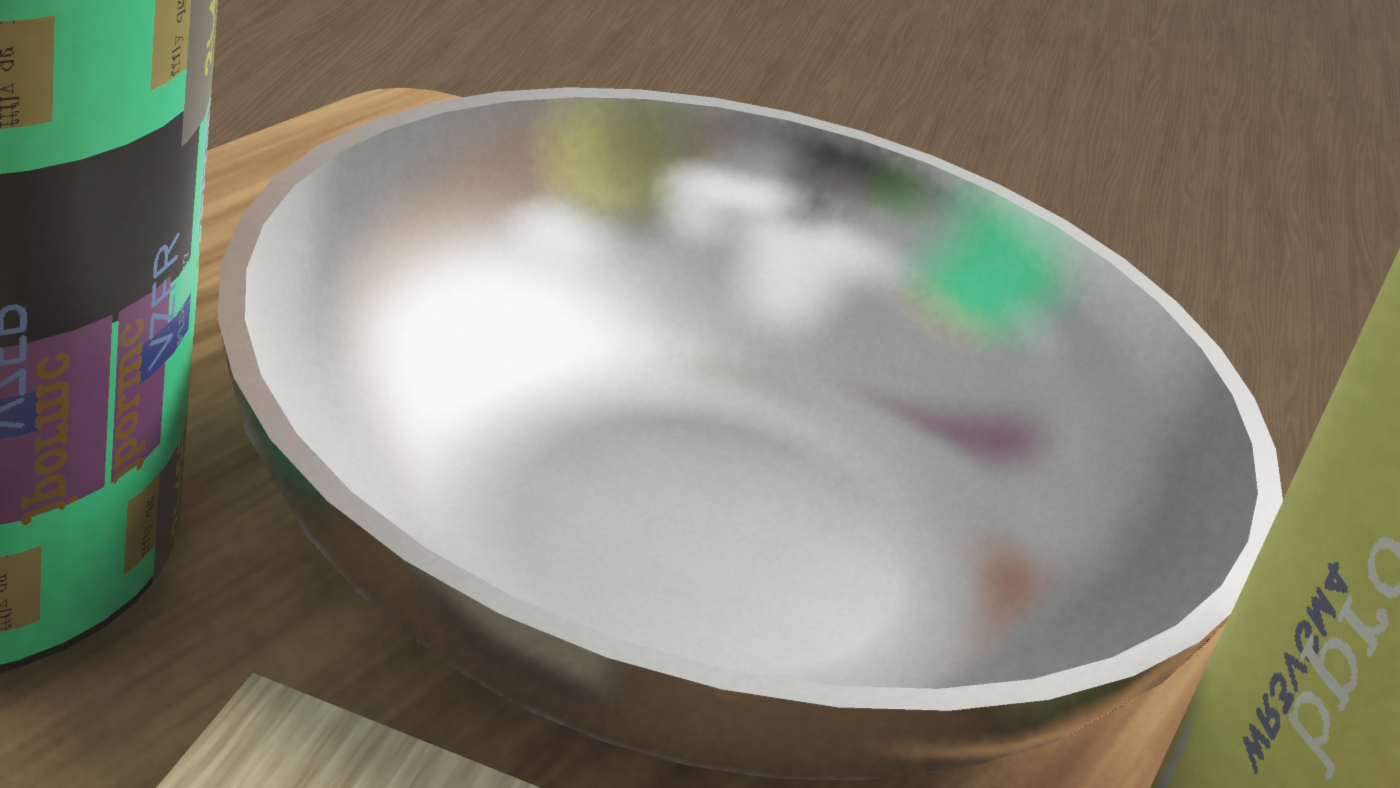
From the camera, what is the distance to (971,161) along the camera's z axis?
2124 millimetres

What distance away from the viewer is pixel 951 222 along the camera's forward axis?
0.954 ft

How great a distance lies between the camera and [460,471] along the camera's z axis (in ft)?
0.849

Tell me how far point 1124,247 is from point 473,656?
6.218ft

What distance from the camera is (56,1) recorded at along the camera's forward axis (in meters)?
0.171

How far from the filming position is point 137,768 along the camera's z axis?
0.211 metres

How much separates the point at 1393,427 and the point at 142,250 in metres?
0.118

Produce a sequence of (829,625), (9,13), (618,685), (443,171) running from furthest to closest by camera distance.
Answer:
(443,171), (829,625), (618,685), (9,13)

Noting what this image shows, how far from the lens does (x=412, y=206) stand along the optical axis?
0.272m

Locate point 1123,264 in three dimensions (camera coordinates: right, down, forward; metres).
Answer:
(0.059, -0.018, 0.277)

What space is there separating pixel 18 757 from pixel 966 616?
0.117m

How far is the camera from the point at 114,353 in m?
0.198

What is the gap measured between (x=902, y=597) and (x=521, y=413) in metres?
0.059

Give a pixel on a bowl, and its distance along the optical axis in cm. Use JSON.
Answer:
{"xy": [740, 429], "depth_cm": 28.0}

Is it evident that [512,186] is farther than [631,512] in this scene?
Yes

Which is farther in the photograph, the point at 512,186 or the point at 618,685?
the point at 512,186

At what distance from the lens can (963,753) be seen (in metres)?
0.201

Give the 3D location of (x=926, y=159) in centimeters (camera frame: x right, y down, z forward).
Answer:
(3.3, -3.5, 29.2)
